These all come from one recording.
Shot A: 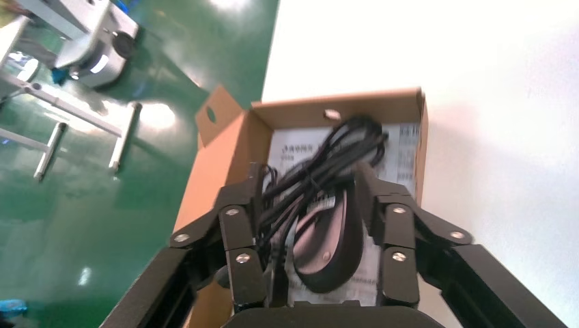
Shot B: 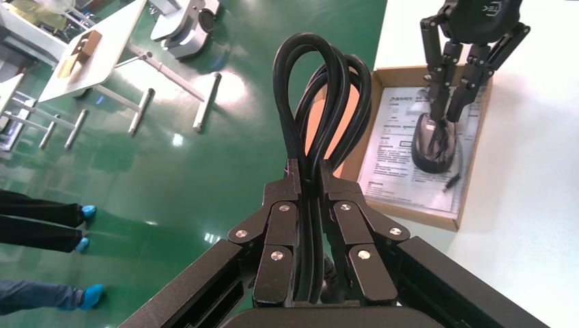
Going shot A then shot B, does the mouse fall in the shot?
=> no
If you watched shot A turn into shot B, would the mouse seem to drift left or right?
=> right
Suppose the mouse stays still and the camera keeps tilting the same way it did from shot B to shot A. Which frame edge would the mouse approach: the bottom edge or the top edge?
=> the bottom edge
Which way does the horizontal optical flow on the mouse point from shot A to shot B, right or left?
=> right
